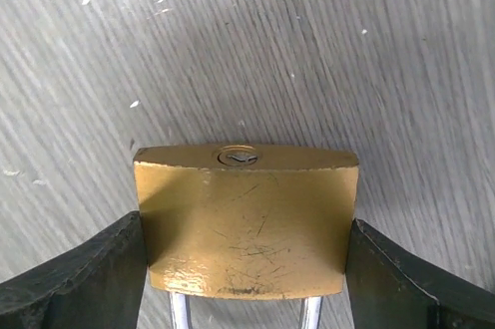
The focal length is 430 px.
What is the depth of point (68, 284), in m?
0.085
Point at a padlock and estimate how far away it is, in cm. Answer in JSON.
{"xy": [246, 204], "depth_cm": 12.5}
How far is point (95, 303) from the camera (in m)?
0.095
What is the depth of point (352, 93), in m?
0.144
